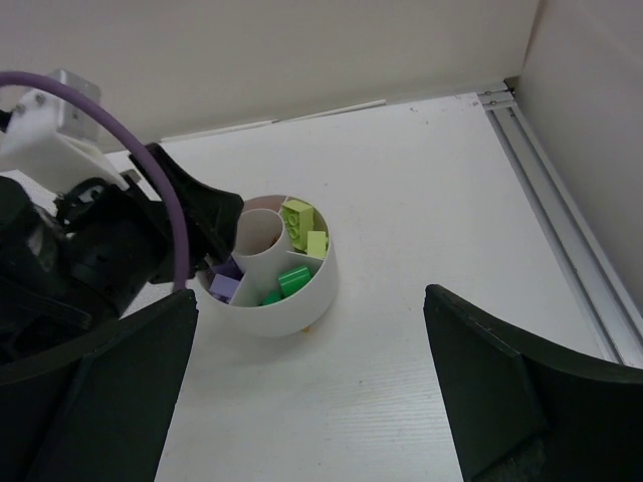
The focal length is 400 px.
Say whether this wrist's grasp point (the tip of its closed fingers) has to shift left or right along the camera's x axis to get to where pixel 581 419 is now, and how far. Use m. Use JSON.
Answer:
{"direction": "right", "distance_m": 0.043}

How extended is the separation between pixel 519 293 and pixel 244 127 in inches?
20.97

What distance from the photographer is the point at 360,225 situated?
1.754 feet

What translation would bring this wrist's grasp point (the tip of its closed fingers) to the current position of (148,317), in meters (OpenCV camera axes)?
(-0.044, 0.002, -0.038)

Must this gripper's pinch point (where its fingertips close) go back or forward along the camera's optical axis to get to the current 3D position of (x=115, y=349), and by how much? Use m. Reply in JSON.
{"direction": "back", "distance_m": 0.058}

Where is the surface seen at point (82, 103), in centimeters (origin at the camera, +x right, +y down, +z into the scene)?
(-13.3, -7.8, 21.7)

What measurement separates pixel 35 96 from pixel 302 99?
1.761 ft

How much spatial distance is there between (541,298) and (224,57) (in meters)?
0.583

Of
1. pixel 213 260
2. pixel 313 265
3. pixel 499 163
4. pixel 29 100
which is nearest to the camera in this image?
pixel 29 100

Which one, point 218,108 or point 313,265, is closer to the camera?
point 313,265

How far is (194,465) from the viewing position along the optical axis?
1.277 feet

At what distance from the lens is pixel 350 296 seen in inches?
18.62

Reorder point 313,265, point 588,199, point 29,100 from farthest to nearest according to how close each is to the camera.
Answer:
point 588,199 → point 313,265 → point 29,100

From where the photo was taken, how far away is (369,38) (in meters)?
0.631

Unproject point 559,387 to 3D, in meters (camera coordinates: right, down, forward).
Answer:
(0.038, 0.023, 0.063)

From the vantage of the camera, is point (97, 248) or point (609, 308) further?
point (609, 308)

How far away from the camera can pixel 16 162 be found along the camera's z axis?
0.226 metres

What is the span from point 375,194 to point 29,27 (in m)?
0.576

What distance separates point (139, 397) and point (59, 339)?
0.463 ft

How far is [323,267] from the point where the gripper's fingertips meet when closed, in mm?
241

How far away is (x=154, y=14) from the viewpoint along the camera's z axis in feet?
1.922

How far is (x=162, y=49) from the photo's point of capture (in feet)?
2.061

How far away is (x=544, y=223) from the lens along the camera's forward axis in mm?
500

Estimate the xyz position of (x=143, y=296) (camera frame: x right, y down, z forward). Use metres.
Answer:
(-0.238, 0.070, 0.523)

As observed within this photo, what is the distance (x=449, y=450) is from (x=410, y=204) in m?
0.304

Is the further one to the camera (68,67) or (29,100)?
(68,67)

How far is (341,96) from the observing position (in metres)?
0.715
